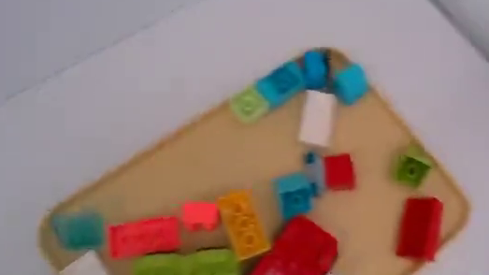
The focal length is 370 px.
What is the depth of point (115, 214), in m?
0.362
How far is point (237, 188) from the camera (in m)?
0.384
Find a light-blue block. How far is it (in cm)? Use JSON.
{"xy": [284, 82], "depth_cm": 40.3}
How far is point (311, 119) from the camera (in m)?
0.402
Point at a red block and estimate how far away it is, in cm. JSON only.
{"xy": [421, 219], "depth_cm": 37.2}
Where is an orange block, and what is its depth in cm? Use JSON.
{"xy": [247, 233], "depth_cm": 34.8}
